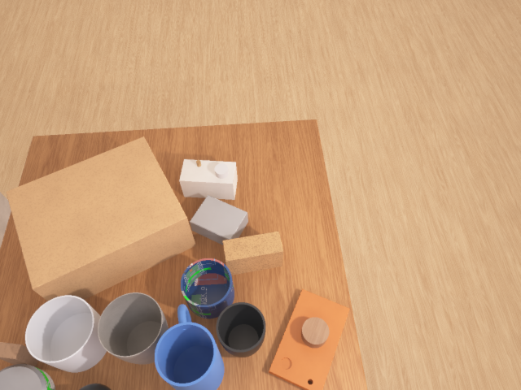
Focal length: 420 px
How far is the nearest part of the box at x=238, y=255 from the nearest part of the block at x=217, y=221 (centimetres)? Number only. 0.9
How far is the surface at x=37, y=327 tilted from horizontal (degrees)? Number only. 89
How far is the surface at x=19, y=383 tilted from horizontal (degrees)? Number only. 0
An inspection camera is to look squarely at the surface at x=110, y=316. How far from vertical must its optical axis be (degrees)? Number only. 87
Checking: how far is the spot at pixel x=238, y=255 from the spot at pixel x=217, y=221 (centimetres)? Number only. 7.9
